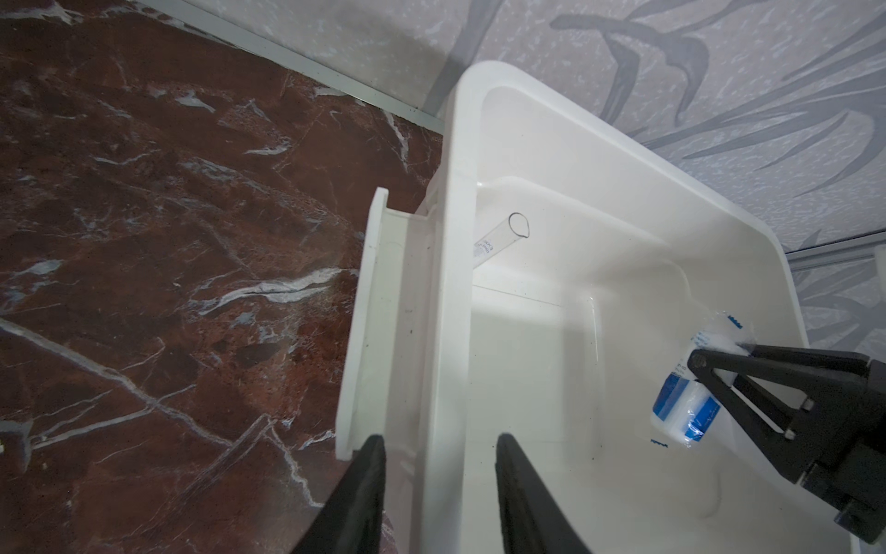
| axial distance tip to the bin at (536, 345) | 20.7 cm |
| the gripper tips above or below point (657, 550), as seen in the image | Above |
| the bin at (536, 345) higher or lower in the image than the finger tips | Higher |
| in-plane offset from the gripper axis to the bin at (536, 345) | Right: 10.7 cm and down: 12.6 cm |
